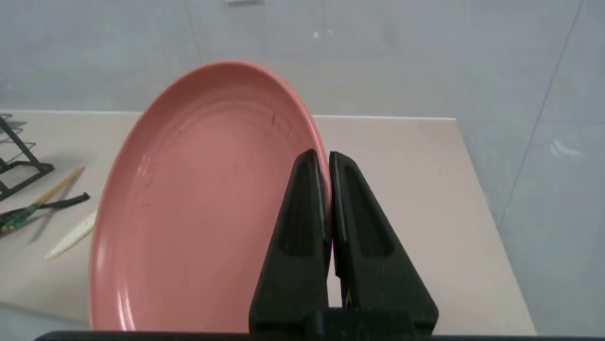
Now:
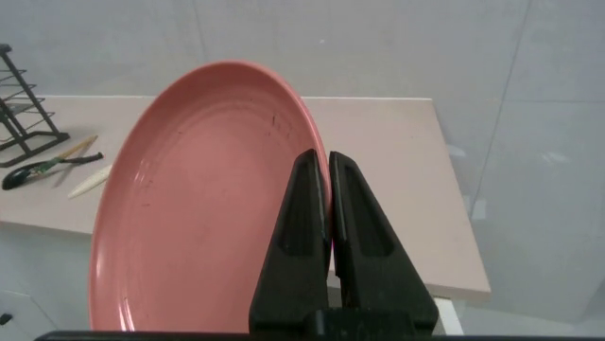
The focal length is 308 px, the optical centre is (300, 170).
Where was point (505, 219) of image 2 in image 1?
[531, 240]
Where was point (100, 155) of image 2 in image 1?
[86, 196]
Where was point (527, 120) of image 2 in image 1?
[562, 139]
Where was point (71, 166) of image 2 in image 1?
[52, 211]
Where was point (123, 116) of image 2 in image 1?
[112, 142]
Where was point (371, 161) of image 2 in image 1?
[394, 200]
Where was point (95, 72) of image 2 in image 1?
[80, 90]
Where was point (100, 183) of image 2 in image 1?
[85, 235]
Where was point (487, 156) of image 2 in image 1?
[514, 177]
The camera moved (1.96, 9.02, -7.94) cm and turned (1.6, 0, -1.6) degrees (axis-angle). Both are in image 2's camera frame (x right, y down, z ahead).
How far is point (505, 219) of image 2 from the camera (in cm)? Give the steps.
Same point in image 1: (531, 240)
Lens distortion: small
Without the rotation = (531, 240) rotated by (-1.6, 0, 1.6) degrees = (530, 256)
Disparity in y = 256 − 219 = 37 px
Pixels from centre = 256 − 170 = 86 px
Depth = (focal length × move down − pixels from centre × move ahead) ÷ disparity = (308 × 9.02 − 86 × (-7.94)) ÷ 37 = (2778.16 − (-682.84)) ÷ 37 = 3461 ÷ 37 = 93.5 cm
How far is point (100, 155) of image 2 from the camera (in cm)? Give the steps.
Same point in image 1: (86, 196)
Lens distortion: small
Without the rotation = (86, 196) rotated by (-1.6, 0, 1.6) degrees = (85, 199)
Disparity in y = 199 − 155 = 44 px
Pixels from centre = 199 − 170 = 29 px
Depth = (focal length × move down − pixels from centre × move ahead) ÷ disparity = (308 × 9.02 − 29 × (-7.94)) ÷ 44 = (2778.16 − (-230.26)) ÷ 44 = 3008.42 ÷ 44 = 68.4 cm
